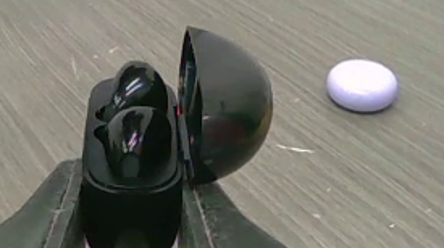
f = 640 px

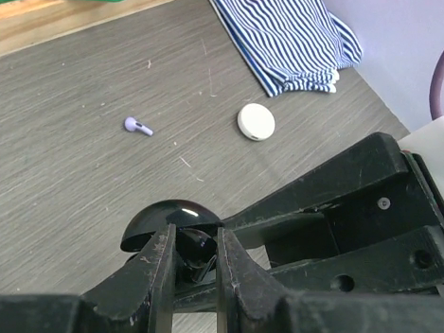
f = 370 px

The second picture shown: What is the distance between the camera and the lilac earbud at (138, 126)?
0.404 m
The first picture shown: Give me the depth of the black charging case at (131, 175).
0.120 m
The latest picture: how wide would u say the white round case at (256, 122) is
0.050 m
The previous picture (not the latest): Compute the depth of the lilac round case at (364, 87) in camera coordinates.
0.443 m
